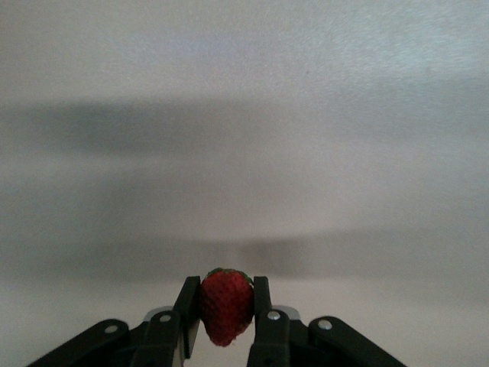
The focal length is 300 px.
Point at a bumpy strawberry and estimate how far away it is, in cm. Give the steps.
Position in the image: (226, 304)
Edges: (226, 269), (226, 345)
Apparent size = 345 - 269 = 76 px
Actual size ≈ 3.3 cm
Depth = focal length * actual size / apparent size = 300 * 3.3 / 76 = 13.0 cm
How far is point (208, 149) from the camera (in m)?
0.176
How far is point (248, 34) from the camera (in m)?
0.156
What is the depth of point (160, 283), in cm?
20.6
